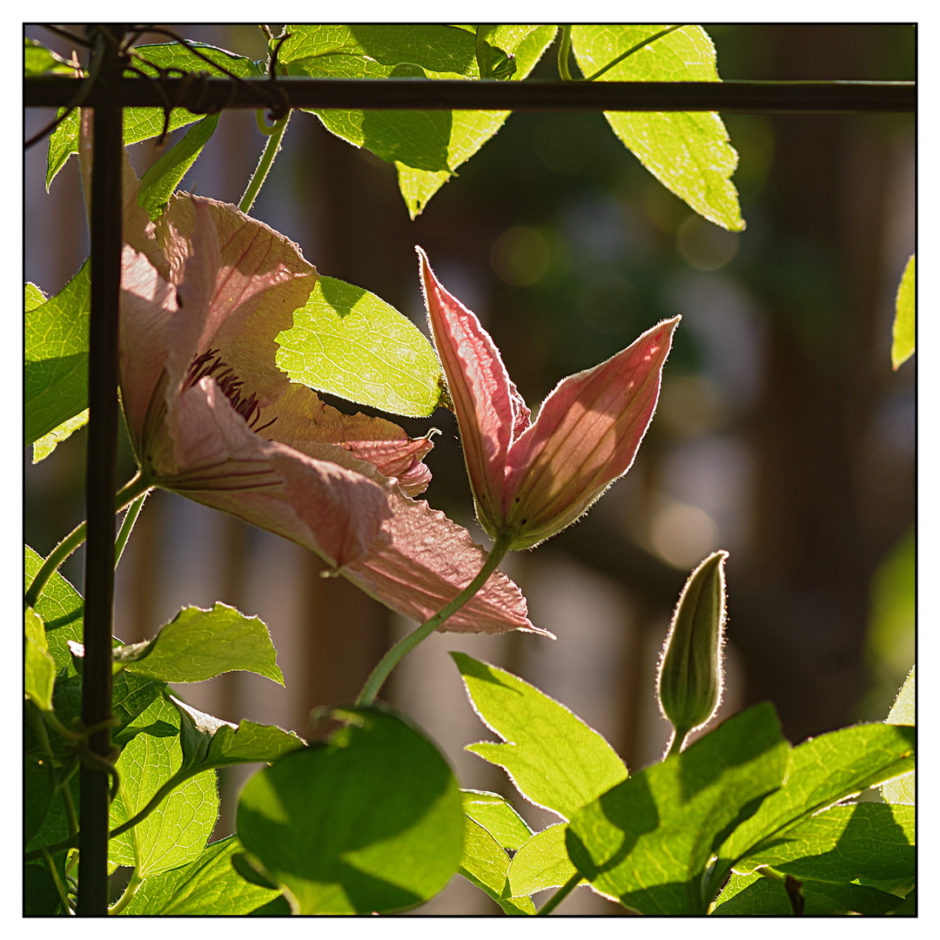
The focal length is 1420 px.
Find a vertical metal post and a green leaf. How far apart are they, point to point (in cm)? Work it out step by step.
Vertical metal post: at (104, 480), depth ≈ 34.5 cm
Green leaf: at (410, 59), depth ≈ 42.7 cm
Difference across the image ≈ 14.5 cm
Depth difference = 42.7 - 34.5 = 8.2 cm
Total distance = sqrt(difference across the image^2 + depth difference^2) = sqrt(14.5^2 + 8.2^2) = 16.7 cm
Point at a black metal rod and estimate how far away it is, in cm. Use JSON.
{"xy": [498, 96], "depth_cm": 34.6}
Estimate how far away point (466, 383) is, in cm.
38.6
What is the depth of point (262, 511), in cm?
36.0
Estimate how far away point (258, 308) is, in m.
0.407
